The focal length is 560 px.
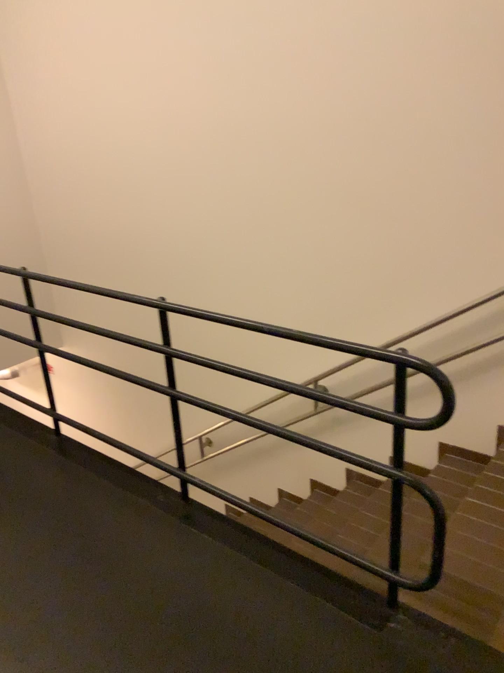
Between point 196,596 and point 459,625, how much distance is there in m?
0.83

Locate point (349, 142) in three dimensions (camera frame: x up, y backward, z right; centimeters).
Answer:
(88, -263, 46)

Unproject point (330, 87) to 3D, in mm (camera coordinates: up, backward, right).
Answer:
(1132, -2600, 374)

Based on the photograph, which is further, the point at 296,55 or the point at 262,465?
the point at 262,465

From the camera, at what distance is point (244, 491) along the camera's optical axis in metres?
3.94

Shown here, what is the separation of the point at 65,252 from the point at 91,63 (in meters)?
1.48

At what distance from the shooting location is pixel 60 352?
2436mm

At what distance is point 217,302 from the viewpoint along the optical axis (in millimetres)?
3570

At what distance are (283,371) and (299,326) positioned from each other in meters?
0.30

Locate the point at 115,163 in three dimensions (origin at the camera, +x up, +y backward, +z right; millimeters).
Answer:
(1120, -3754, -914)

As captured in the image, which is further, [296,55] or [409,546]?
[296,55]

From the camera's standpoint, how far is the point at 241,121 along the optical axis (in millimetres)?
2992

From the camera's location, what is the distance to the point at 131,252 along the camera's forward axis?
398 centimetres

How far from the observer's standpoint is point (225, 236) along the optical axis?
3344 millimetres

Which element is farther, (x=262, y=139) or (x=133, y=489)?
(x=262, y=139)

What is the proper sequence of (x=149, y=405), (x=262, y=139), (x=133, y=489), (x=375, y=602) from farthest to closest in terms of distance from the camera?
(x=149, y=405) → (x=262, y=139) → (x=133, y=489) → (x=375, y=602)

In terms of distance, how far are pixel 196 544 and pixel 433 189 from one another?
1.78 meters

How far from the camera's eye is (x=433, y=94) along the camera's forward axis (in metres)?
2.31

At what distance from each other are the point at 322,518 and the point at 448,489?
2.55 ft

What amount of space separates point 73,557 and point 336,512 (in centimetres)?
143

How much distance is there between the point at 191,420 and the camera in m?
4.11

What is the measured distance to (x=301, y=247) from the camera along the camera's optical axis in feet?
9.91

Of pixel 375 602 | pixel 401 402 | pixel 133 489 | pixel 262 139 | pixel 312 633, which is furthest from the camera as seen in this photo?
pixel 262 139
